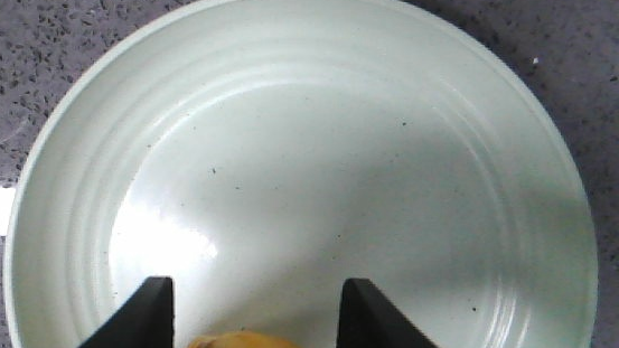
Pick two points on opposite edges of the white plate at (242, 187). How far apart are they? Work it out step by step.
True size: about 18.6 cm
Edge pixels: (24, 171), (589, 214)
Size in the image = sqrt((589 - 24)^2 + (214 - 171)^2) = 567 px
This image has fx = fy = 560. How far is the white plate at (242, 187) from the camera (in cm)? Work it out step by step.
Depth = focal length * true size / size in the image = 560 * 18.6 / 567 = 18.4 cm
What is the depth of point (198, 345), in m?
0.119
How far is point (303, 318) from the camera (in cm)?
21.1
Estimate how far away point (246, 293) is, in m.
0.212
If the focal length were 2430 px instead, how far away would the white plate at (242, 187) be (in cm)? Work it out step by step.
Depth = focal length * true size / size in the image = 2430 * 18.6 / 567 = 79.7 cm
